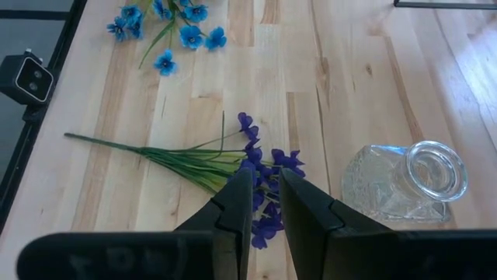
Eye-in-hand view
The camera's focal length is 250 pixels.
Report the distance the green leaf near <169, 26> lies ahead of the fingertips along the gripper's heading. 327 millimetres
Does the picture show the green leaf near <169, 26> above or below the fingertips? above
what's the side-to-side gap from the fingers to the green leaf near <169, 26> left 131 millimetres
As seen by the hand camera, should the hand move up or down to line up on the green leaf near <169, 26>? up
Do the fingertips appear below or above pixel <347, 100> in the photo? below
